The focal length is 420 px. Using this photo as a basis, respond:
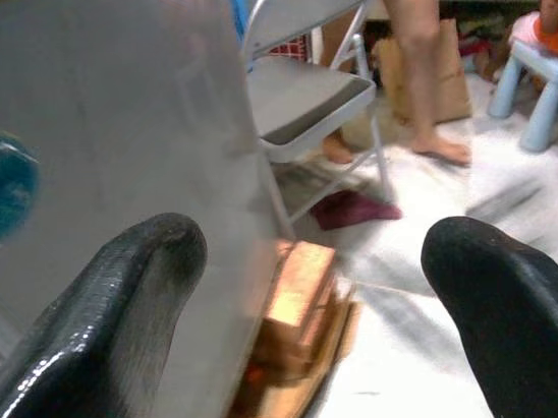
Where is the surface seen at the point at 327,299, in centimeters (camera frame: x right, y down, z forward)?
(9.9, 18.6, 85.4)

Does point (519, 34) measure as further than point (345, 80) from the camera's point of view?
Yes

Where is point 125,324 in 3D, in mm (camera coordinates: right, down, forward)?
(-23, 18, 63)

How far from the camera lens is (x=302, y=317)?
0.758 m

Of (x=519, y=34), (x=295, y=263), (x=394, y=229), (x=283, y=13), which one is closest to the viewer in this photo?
(x=283, y=13)

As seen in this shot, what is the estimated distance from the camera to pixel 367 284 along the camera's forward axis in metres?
1.007

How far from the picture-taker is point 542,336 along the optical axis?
6.3 centimetres

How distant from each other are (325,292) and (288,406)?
0.746 feet

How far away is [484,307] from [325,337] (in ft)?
2.685

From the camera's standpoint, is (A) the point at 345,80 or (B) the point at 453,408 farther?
(A) the point at 345,80

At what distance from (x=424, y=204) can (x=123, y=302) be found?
122.1cm

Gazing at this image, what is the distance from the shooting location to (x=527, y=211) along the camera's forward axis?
1146 mm

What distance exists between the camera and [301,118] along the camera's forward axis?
0.889m

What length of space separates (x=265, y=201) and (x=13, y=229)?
478 mm

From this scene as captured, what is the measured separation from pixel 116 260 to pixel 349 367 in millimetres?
866

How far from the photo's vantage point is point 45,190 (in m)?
0.294

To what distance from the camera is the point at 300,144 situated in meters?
0.859

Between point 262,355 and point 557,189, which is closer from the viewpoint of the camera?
point 262,355

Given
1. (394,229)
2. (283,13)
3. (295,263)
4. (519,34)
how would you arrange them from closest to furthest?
(283,13) → (295,263) → (394,229) → (519,34)

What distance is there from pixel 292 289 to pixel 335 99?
17.29 inches

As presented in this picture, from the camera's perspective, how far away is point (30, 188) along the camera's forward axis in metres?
0.283

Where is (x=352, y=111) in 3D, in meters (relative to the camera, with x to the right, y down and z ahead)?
(0.169, -0.224, 0.953)

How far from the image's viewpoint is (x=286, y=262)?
848 millimetres
